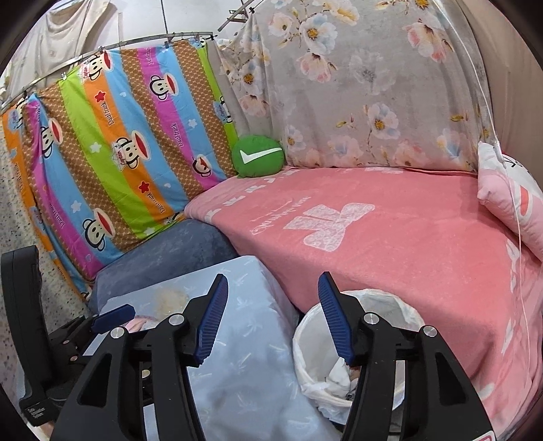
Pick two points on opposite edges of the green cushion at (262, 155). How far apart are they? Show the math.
True size ≈ 35.4 cm
Edges: (231, 156), (284, 155)
Apparent size = √((284 - 231)² + (156 - 155)²) = 53 px
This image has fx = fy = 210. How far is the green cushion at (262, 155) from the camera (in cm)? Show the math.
Depth = focal length · true size / apparent size = 210 · 35.4 / 53 = 140.3 cm
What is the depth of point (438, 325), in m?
0.28
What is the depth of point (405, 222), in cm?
51.1
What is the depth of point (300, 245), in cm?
56.9
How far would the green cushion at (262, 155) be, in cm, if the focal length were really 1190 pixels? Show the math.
Depth = focal length · true size / apparent size = 1190 · 35.4 / 53 = 794.8 cm
